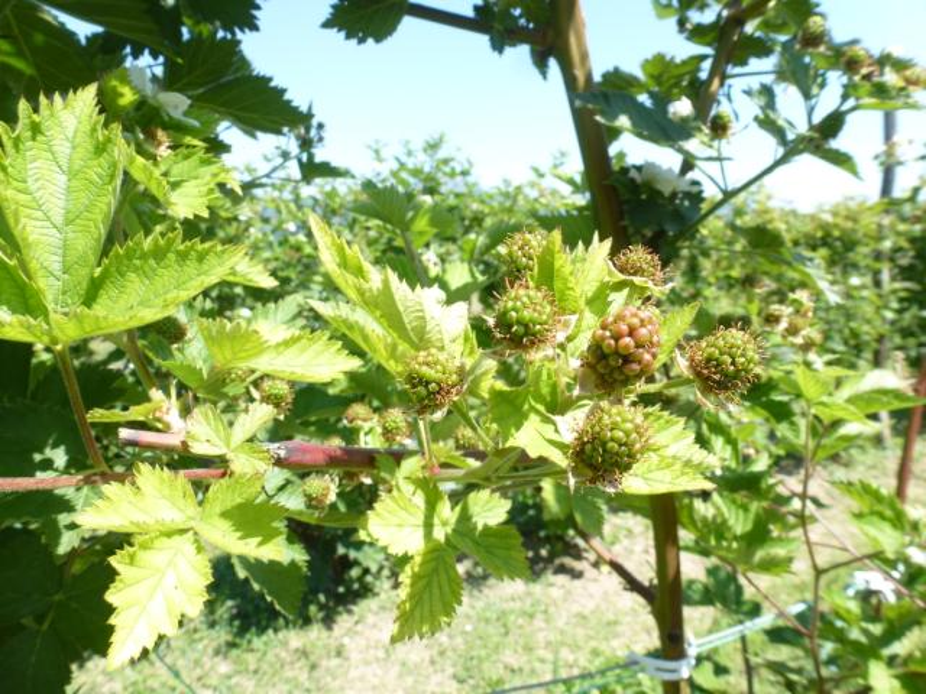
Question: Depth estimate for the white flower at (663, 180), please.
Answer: 0.362 m, roughly.

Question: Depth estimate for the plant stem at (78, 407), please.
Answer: 0.224 m, roughly.

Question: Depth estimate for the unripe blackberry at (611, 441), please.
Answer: 0.215 m, roughly.

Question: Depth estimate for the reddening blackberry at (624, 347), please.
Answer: 0.211 m, roughly.

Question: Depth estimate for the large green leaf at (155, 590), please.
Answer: 0.203 m, roughly.

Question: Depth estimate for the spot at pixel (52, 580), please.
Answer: 0.290 m, roughly.

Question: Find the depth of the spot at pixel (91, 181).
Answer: Somewhere near 0.217 m.

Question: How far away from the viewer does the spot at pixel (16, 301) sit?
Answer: It's about 0.203 m away.

